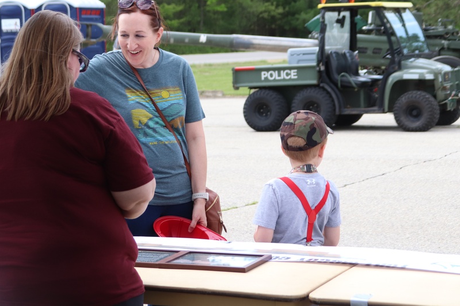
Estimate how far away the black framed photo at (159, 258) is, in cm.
278.5
